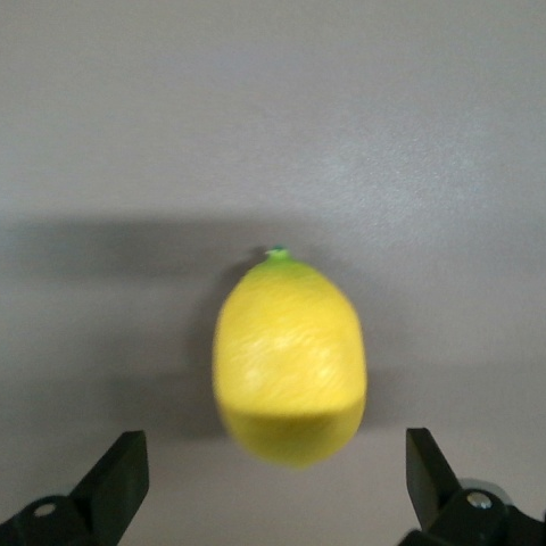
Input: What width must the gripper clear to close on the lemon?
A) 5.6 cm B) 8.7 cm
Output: A
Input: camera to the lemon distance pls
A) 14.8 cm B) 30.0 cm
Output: A
